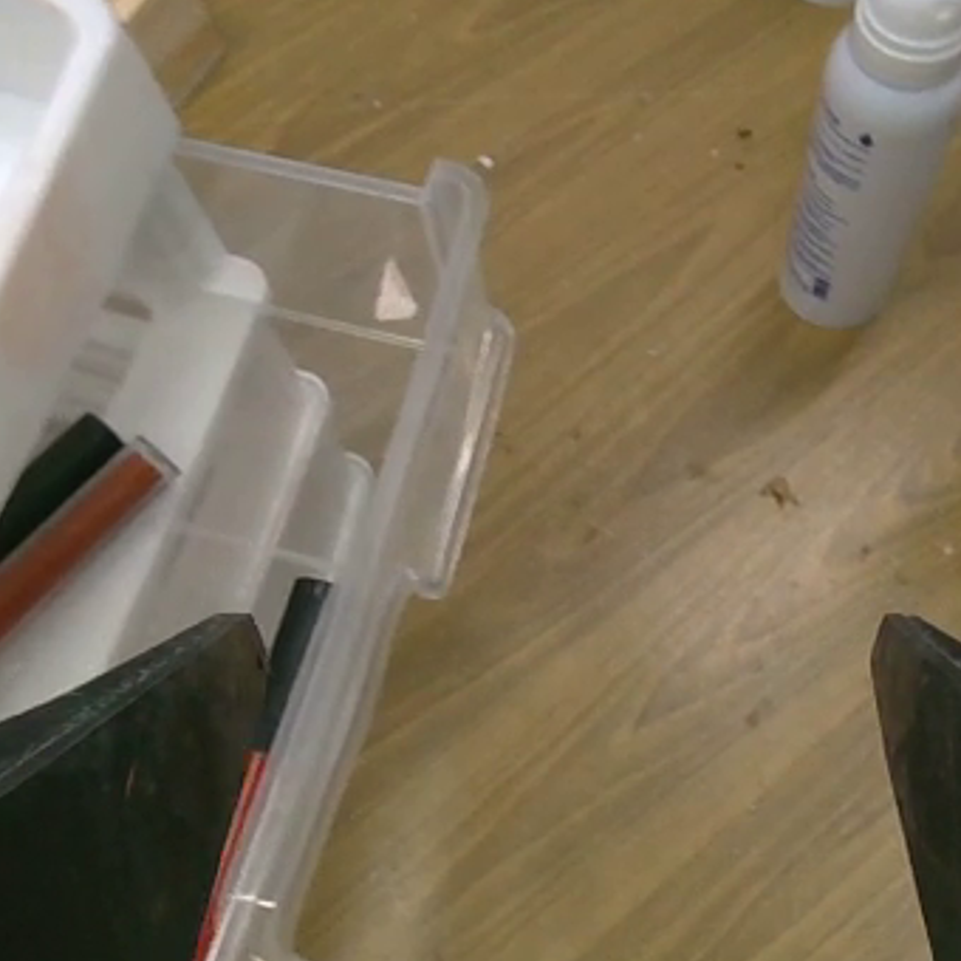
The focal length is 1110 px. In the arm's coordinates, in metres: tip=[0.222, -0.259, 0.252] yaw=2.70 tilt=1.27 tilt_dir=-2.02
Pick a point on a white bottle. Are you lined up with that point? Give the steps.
White bottle: pixel (897, 72)
Where the gripper would land, going straight down: (592, 835)
Gap right in the image ≈ 0.088 m
Gap up in the image ≈ 0.192 m
Image right, in the arm's axes = (cos(yaw), sin(yaw)) = (cos(2.70), sin(2.70)) = (-0.904, 0.427)
Image up, in the arm's axes = (-sin(yaw), cos(yaw)) = (-0.427, -0.904)
Move = gap right · image right + gap up · image up = 0.088 · (-0.904, 0.427) + 0.192 · (-0.427, -0.904) = (-0.162, -0.136) m
Target = tip + move = (0.222, -0.259) + (-0.162, -0.136) = (0.060, -0.395) m
Distance to move = √((-0.162)² + (-0.136)²) = 0.212 m
Lined up (within 0.02 m)? 0.212 ≥ 0.02, so no
